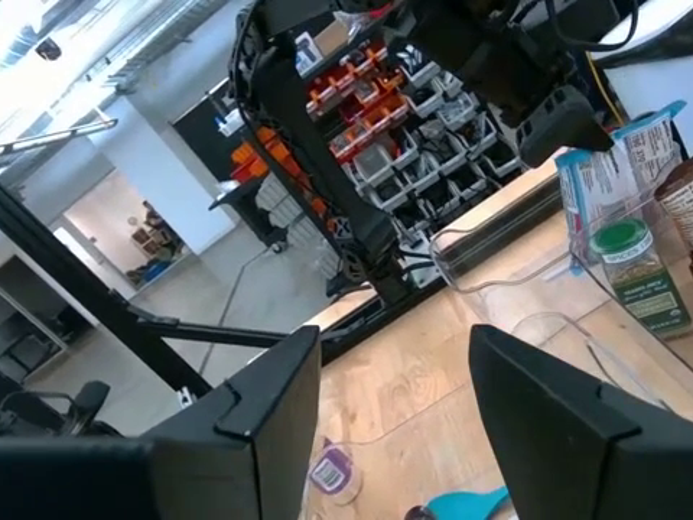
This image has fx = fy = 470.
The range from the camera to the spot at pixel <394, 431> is 535 mm.
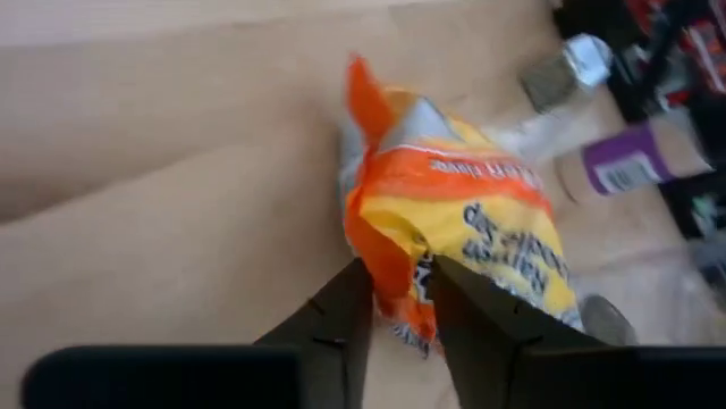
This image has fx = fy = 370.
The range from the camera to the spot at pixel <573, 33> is 405 mm.
